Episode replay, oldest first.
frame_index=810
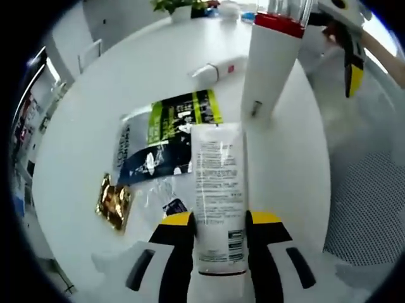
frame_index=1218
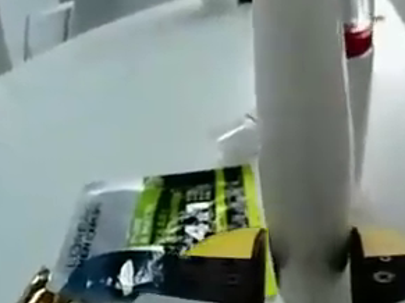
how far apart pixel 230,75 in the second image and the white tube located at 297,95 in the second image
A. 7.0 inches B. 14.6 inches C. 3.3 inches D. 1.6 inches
B.
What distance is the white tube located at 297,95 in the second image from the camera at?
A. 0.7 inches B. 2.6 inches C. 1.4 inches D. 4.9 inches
B.
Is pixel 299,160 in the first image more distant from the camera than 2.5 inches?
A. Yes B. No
A.
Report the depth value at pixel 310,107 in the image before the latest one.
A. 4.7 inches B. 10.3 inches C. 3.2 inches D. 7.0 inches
D.
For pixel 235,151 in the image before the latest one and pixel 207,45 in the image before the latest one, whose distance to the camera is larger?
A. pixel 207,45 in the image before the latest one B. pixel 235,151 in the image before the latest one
A.
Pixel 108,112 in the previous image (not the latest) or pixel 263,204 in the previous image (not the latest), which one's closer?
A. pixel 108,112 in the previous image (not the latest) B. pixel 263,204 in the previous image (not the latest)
B.
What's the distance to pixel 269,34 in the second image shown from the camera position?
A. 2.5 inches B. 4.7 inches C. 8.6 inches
A.
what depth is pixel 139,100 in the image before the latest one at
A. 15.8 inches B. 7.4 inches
B.
